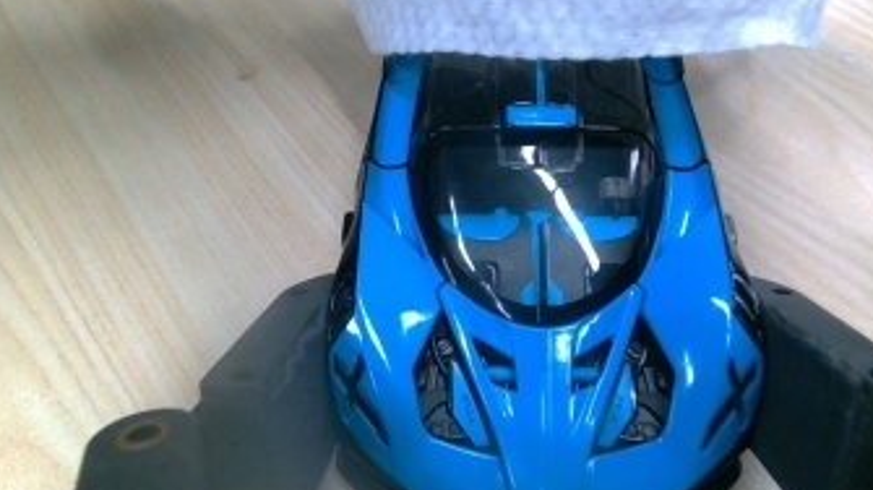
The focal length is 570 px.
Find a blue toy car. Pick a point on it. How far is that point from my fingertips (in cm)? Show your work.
Where the fingertips would meet: pixel (528, 311), depth: about 11.2 cm
Blue toy car: pixel (543, 337), depth: about 7.4 cm
Forward = object depth - fingertip depth = 7.4 - 11.2 = -3.8 cm
Right of the fingertips: about -0.1 cm
Down from the fingertips: about 0.1 cm
Distance = sqrt(forward^2 + right^2 + down^2) = sqrt((-3.8)^2 + (-0.1)^2 + 0.1^2) = 3.8 cm
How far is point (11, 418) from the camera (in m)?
0.10
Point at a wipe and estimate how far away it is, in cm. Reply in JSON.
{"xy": [551, 11], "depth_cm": 9.4}
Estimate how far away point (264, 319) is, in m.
0.08
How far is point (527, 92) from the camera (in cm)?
8.8
